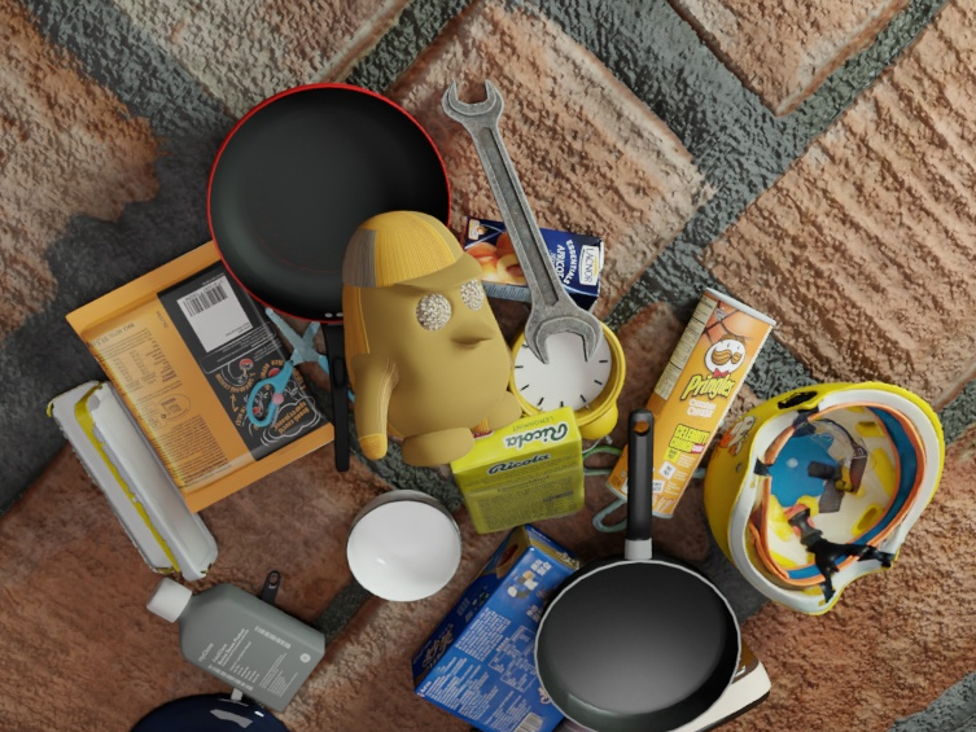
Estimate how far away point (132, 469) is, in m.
1.089
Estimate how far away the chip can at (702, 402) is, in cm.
115.8
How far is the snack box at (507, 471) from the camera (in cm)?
114.0
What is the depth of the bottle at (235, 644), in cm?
120.5
